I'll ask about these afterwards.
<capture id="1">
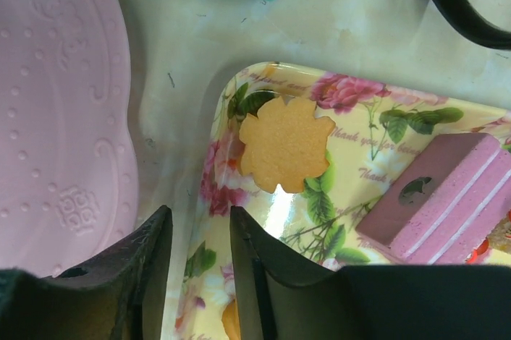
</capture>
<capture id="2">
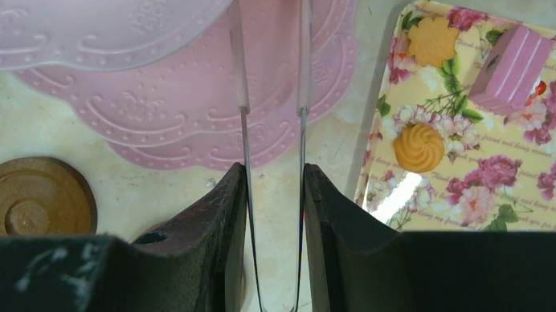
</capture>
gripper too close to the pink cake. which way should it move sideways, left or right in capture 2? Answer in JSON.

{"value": "left"}

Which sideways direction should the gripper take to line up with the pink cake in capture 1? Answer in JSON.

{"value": "right"}

